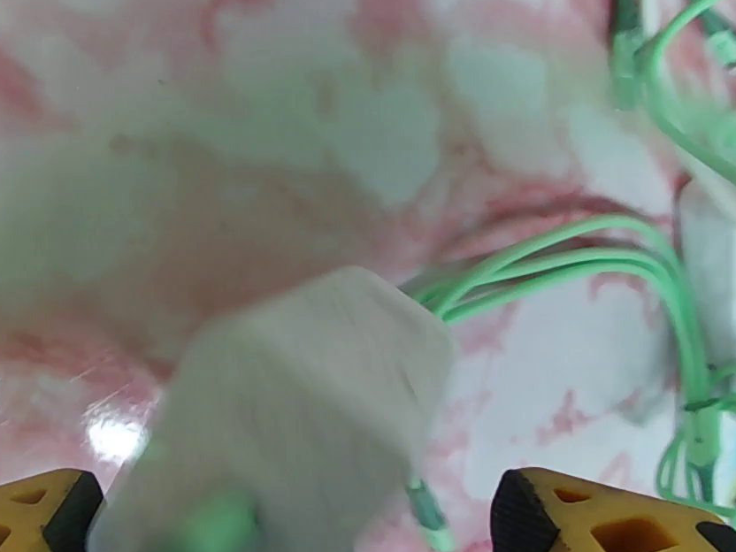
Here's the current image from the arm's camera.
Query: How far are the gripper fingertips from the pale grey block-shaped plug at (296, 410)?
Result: ~2.7cm
